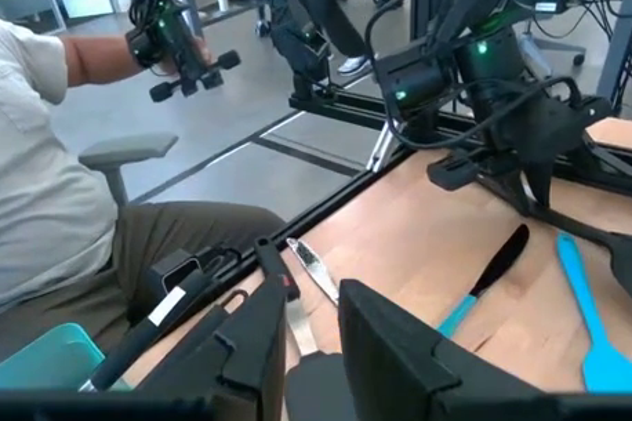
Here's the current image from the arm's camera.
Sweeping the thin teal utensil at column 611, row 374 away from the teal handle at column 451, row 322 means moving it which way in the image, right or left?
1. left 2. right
2.

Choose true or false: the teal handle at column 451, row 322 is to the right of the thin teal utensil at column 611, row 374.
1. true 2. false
2.

